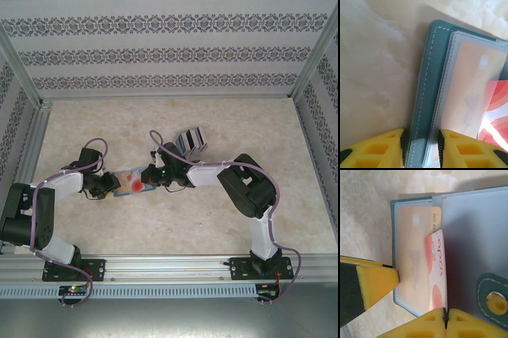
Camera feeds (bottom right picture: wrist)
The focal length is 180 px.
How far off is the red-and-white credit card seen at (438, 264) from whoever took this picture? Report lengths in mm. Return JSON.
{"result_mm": 106}
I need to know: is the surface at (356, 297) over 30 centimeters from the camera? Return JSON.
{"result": false}
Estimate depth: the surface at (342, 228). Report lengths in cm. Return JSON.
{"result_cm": 40.4}
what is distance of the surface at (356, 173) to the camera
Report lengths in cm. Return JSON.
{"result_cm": 29.2}
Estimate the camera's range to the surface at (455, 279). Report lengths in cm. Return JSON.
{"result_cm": 11.3}
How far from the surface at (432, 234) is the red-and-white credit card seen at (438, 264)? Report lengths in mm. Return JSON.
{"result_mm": 22}
